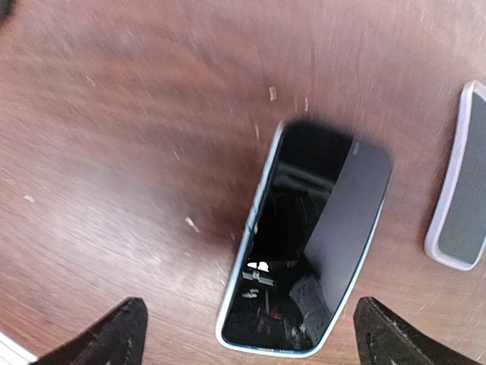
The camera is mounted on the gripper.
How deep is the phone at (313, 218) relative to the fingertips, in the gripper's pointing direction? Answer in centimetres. I'd say 5.9 cm.
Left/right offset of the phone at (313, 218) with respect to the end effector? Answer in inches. 1.4 in right, approximately.
